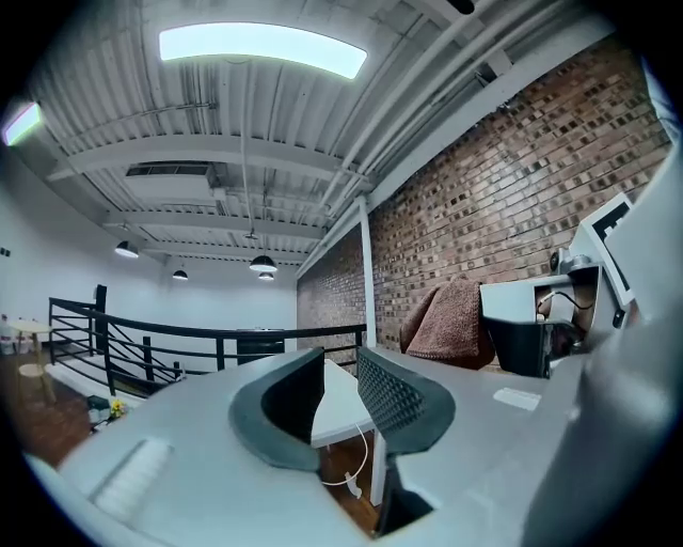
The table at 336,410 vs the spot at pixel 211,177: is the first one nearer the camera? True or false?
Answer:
true
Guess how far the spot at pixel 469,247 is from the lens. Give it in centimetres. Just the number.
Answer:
90.6
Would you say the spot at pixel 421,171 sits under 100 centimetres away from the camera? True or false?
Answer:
false
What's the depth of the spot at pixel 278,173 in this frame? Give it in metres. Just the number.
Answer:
2.010
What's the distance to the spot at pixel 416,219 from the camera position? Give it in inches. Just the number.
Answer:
52.5
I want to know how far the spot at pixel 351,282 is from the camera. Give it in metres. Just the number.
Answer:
2.394
